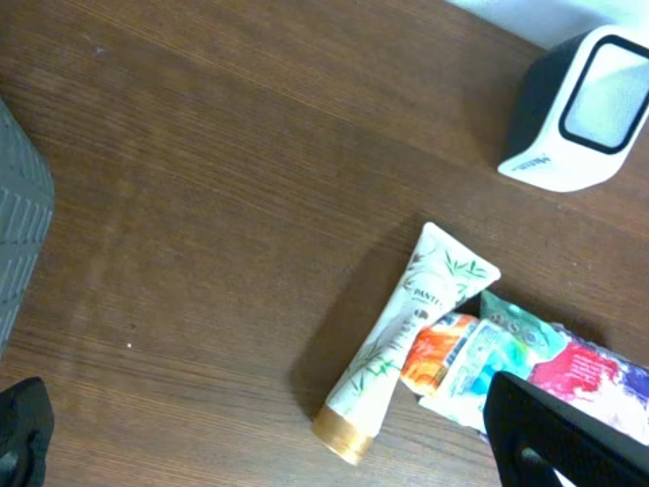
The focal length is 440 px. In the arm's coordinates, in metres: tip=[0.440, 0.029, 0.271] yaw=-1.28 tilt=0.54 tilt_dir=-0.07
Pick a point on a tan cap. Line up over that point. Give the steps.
Tan cap: at (349, 444)
Spot straight below the gripper: (201, 299)
Error right in the image ≈ 0.119 m
Error up in the image ≈ -0.116 m
Image right, in the arm's axes = (cos(yaw), sin(yaw)) = (cos(-1.28), sin(-1.28)) = (0.287, -0.958)
Image up, in the arm's axes = (-sin(yaw), cos(yaw)) = (0.958, 0.287)
Move = error right × image right + error up × image up = 0.119 × (0.287, -0.958) + (-0.116) × (0.958, 0.287) = (-0.077, -0.147) m
Goal = tip + move = (0.440, 0.029) + (-0.077, -0.147) = (0.363, -0.118) m
Distance to move = √((-0.077)² + (-0.147)²) = 0.166 m
Lined up to begin with (within 0.02 m)? 0.166 ≥ 0.02, so no
